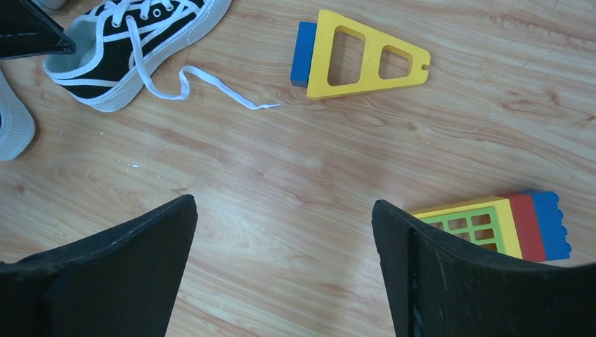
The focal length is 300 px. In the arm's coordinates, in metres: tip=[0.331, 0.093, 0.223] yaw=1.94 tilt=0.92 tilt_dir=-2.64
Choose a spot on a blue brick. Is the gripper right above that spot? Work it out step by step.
Blue brick: pixel (545, 198)
Going straight down, the gripper lands at: (322, 187)
Offset right in the picture ~ 0.214 m
Offset up in the picture ~ -0.009 m
Picture right, in the arm's axes = (cos(yaw), sin(yaw)) = (cos(1.94), sin(1.94)) = (-0.361, 0.933)
Picture up, in the arm's axes = (-sin(yaw), cos(yaw)) = (-0.933, -0.361)
Move = offset right * picture right + offset up * picture up = 0.214 * (-0.361, 0.933) + (-0.009) * (-0.933, -0.361) = (-0.069, 0.203) m
Goal = tip + move = (0.331, 0.093) + (-0.069, 0.203) = (0.262, 0.296) m
Length of the move = sqrt((-0.069)**2 + 0.203**2) = 0.214 m
Lined up (within 0.02 m)? 0.214 >= 0.02, so no
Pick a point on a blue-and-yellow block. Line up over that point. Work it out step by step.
Blue-and-yellow block: pixel (307, 28)
Going straight down, the gripper lands at: (322, 187)
Offset right in the picture ~ -0.012 m
Offset up in the picture ~ 0.173 m
Picture right, in the arm's axes = (cos(yaw), sin(yaw)) = (cos(1.94), sin(1.94)) = (-0.361, 0.933)
Picture up, in the arm's axes = (-sin(yaw), cos(yaw)) = (-0.933, -0.361)
Move = offset right * picture right + offset up * picture up = -0.012 * (-0.361, 0.933) + 0.173 * (-0.933, -0.361) = (-0.157, -0.074) m
Goal = tip + move = (0.331, 0.093) + (-0.157, -0.074) = (0.174, 0.019) m
Length of the move = sqrt((-0.157)**2 + (-0.074)**2) = 0.174 m
Lined up already (within 0.02 m)? 0.174 >= 0.02, so no
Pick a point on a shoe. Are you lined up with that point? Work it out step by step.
Shoe: pixel (129, 33)
Going straight down, the gripper lands at: (322, 187)
Offset right in the picture ~ -0.201 m
Offset up in the picture ~ 0.168 m
Picture right, in the arm's axes = (cos(yaw), sin(yaw)) = (cos(1.94), sin(1.94)) = (-0.361, 0.933)
Picture up, in the arm's axes = (-sin(yaw), cos(yaw)) = (-0.933, -0.361)
Move = offset right * picture right + offset up * picture up = -0.201 * (-0.361, 0.933) + 0.168 * (-0.933, -0.361) = (-0.084, -0.248) m
Goal = tip + move = (0.331, 0.093) + (-0.084, -0.248) = (0.247, -0.155) m
Length of the move = sqrt((-0.084)**2 + (-0.248)**2) = 0.262 m
Lined up (within 0.02 m)? 0.262 >= 0.02, so no
